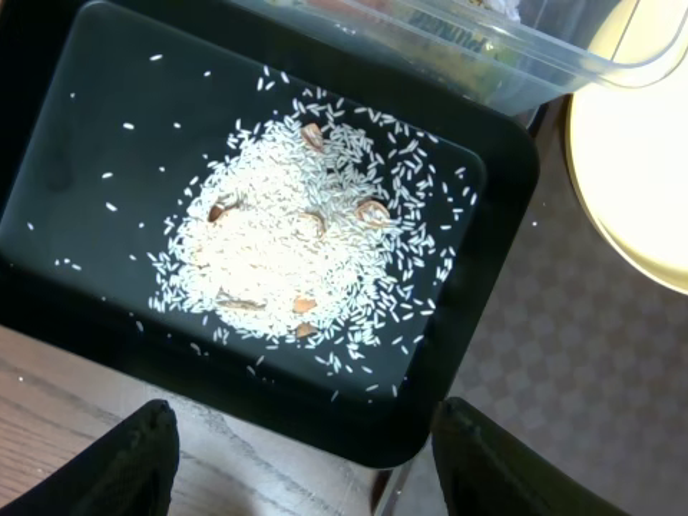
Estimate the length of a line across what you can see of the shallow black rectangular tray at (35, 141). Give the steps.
Actual size ≈ 18.9 cm
Edges: (156, 383), (292, 33)
Size in pixels = sqrt((292 - 156)^2 + (383 - 33)^2) = 375 px
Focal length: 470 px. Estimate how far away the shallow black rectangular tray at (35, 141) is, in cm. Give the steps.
Depth = focal length * actual size / size in pixels = 470 * 18.9 / 375 = 23.7 cm
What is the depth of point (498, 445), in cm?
7.1
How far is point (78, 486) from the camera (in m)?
0.06
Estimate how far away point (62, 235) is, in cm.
26.3
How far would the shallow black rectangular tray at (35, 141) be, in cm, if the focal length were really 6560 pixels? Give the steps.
Depth = focal length * actual size / size in pixels = 6560 * 18.9 / 375 = 330.6 cm
